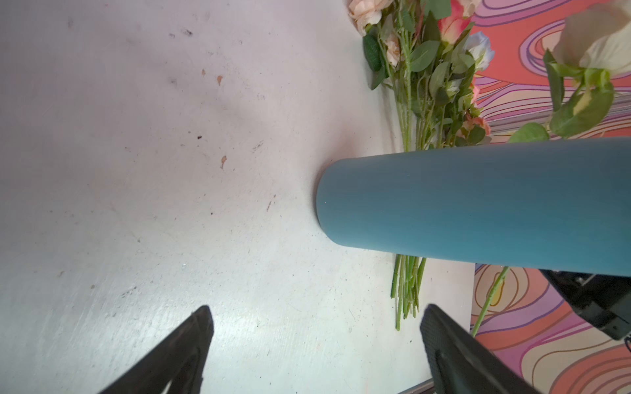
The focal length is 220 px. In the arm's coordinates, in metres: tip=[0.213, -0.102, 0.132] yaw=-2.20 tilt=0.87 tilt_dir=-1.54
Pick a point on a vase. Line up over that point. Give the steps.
Vase: pixel (478, 204)
Spot straight below the gripper: (218, 261)
Offset right in the picture: about 0.104 m
Offset up in the picture: about 0.044 m
Picture right, in the arm's axes = (cos(yaw), sin(yaw)) = (cos(-2.20), sin(-2.20)) = (-0.589, -0.808)
Picture up, in the arm's axes = (-sin(yaw), cos(yaw)) = (0.808, -0.589)
Move = offset right * picture right + offset up * picture up = 0.104 * (-0.589, -0.808) + 0.044 * (0.808, -0.589) = (-0.026, -0.110) m
Goal = tip + move = (0.213, -0.102) + (-0.026, -0.110) = (0.187, -0.212) m
Length of the move = sqrt((-0.026)^2 + (-0.110)^2) = 0.113 m
Lined up before the move (within 0.02 m)? 0.113 >= 0.02, so no
